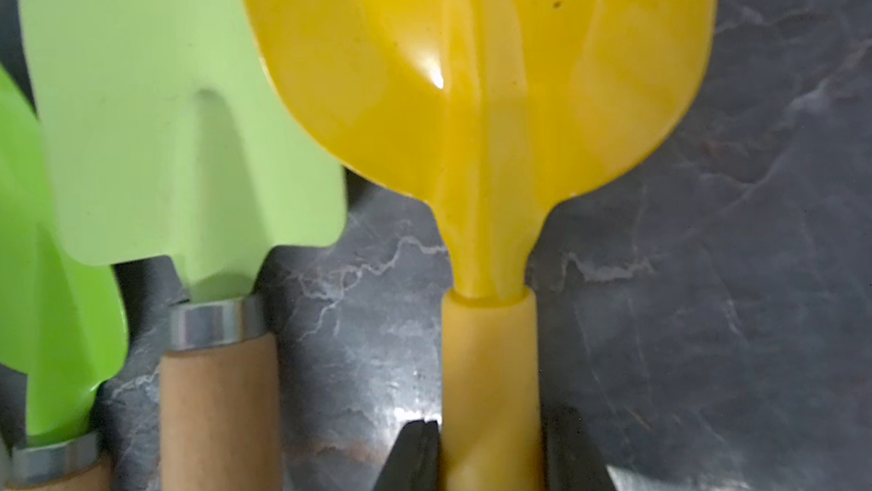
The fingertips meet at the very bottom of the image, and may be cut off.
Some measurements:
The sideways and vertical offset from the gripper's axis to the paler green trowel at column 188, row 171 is 6.9 cm to the left and 4.0 cm up.
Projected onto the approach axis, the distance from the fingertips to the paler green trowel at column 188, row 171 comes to 3.6 cm.
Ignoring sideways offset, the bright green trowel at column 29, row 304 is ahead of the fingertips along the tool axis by 4.2 cm.
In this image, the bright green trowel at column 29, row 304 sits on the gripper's left.
